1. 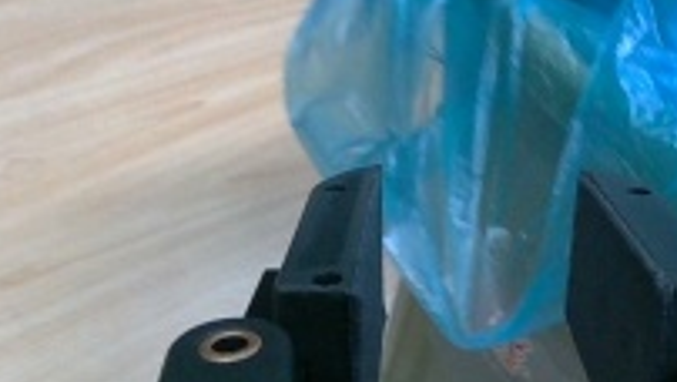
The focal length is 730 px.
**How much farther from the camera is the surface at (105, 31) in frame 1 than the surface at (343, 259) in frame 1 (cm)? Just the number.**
36.2

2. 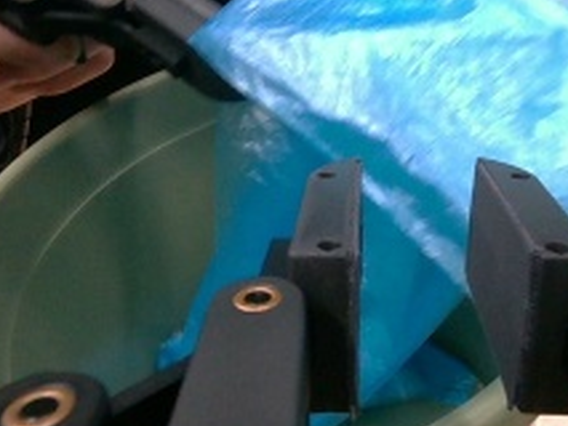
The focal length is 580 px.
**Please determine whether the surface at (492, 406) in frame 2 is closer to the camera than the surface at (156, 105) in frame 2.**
yes

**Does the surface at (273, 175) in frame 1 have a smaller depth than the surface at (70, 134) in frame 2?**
no

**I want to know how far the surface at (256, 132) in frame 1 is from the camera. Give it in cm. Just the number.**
40.8

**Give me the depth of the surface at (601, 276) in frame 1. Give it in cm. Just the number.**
9.1

